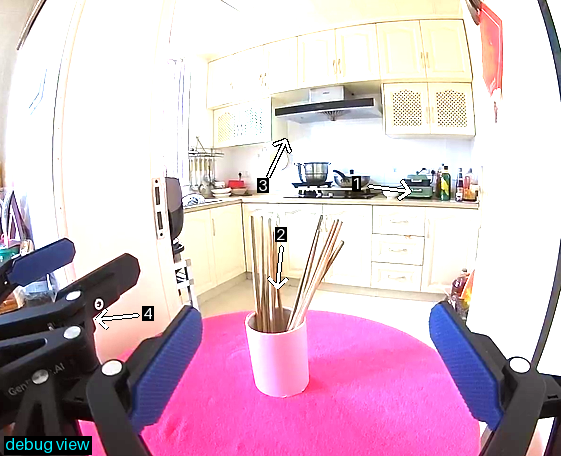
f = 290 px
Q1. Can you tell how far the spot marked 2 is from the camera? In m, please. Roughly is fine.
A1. 0.4

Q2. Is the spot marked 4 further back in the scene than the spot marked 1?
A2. No.

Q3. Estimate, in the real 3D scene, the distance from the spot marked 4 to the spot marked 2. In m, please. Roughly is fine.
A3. 0.4

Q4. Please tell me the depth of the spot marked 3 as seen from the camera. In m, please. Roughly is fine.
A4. 2.9

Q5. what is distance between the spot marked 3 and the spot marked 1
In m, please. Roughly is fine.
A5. 1.4

